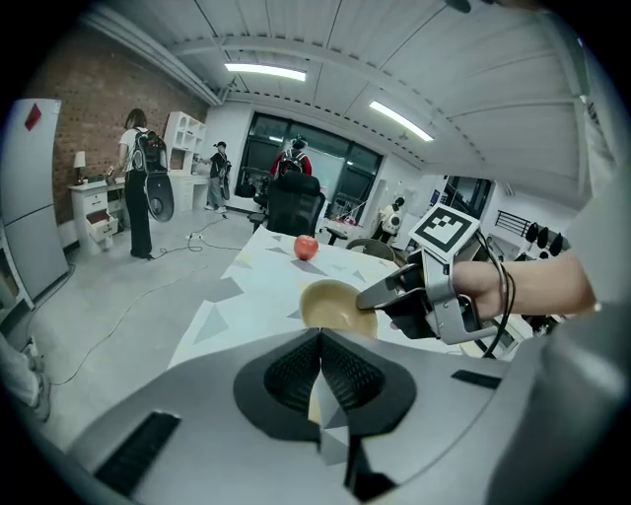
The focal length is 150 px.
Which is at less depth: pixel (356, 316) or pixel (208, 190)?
pixel (356, 316)
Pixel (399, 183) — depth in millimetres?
3181
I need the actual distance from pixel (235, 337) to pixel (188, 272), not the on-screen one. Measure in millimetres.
1546
